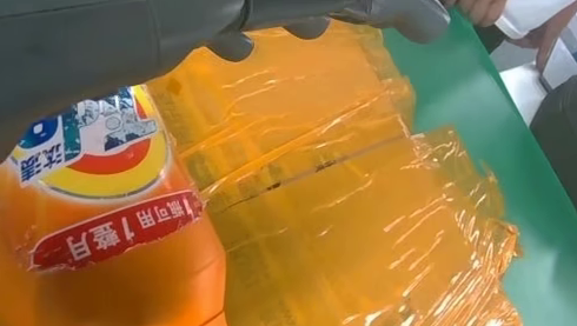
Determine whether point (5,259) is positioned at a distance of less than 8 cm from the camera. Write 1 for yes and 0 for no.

0

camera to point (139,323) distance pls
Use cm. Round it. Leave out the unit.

18

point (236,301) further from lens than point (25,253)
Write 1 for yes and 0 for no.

1

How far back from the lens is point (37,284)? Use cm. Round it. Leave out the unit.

17

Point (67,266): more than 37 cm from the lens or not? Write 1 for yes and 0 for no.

0

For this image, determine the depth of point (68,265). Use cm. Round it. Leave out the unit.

17

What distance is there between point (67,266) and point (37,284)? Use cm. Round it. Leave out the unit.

1

